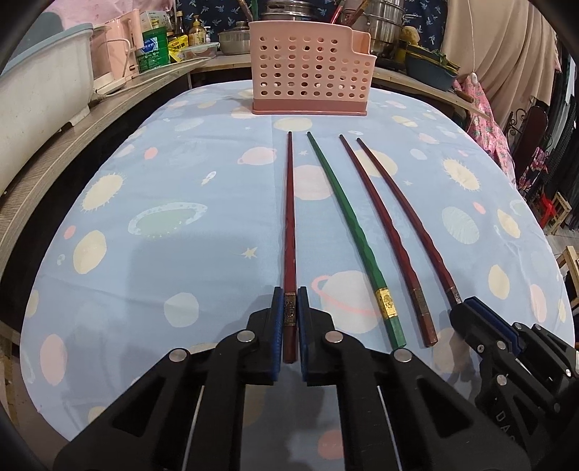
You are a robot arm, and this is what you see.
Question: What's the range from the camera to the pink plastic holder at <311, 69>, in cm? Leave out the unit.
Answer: 24.4

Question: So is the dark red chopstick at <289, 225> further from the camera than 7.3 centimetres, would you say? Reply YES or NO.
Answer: YES

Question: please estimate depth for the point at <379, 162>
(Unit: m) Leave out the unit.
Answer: 0.218

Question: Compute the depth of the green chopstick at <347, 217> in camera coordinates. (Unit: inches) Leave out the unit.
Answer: 6.6

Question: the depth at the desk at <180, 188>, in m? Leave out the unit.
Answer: 0.187

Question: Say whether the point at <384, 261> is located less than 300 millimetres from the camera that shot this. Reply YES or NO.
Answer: YES

